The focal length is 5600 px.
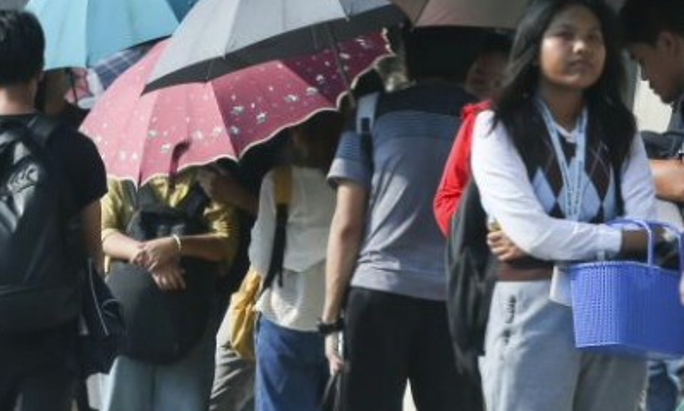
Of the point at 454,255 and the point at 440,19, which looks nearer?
the point at 454,255

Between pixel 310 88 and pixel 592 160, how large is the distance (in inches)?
180

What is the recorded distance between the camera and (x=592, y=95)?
15.2 m

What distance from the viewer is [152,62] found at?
20.6m

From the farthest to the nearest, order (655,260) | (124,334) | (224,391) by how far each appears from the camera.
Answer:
1. (224,391)
2. (124,334)
3. (655,260)

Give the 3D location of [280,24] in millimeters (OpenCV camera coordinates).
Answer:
(-204, -605, 18782)

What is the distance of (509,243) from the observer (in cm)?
1468

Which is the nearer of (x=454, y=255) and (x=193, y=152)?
(x=454, y=255)

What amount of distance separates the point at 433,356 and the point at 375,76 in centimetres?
425

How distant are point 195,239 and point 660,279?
21.3 feet

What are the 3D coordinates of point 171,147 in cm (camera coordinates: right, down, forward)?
(-59, -20, 1924)

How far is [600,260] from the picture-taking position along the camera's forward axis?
14.5 meters

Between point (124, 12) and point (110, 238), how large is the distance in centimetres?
201

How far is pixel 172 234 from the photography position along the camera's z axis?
67.4 feet

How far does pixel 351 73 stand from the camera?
20.0m

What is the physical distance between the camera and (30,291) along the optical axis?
16.8 metres

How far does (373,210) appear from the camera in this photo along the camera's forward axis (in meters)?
18.2

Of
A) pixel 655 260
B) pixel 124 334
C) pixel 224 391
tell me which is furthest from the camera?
pixel 224 391

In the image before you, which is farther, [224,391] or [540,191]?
[224,391]

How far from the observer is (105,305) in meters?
17.2

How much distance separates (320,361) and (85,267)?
286 centimetres

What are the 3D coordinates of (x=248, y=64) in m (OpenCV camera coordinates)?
(-0.33, -0.49, 19.47)

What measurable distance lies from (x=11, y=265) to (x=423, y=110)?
6.43ft
